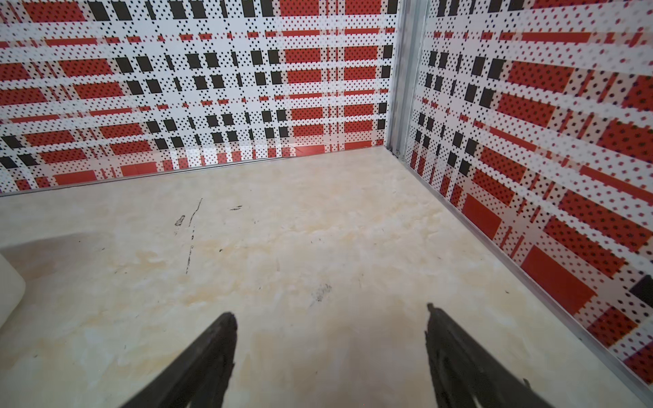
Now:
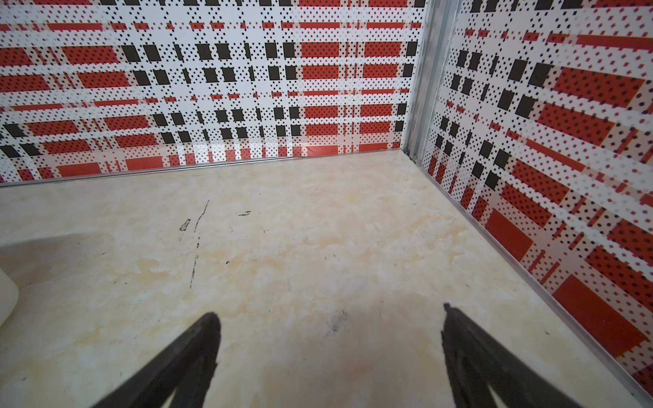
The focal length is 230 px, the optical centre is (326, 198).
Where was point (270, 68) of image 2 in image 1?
[257, 74]
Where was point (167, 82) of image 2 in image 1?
[160, 90]
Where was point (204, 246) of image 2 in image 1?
[198, 237]
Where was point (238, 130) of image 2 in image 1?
[228, 133]
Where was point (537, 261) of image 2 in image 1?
[506, 238]
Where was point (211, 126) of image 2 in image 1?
[202, 131]
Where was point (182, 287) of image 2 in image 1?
[179, 273]
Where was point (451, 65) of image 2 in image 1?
[424, 65]
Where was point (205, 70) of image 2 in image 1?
[195, 78]
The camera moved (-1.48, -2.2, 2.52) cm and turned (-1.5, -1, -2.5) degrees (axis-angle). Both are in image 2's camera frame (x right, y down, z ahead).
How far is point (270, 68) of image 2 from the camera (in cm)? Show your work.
Same point in image 1: (257, 74)
Lens distortion: small, but non-square pixels can throw off triangulation
Depth by eye ≈ 40.9 cm
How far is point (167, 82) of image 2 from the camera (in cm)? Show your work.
Same point in image 1: (160, 90)
Lens distortion: small, but non-square pixels can throw off triangulation
Depth by eye ≈ 38.6 cm
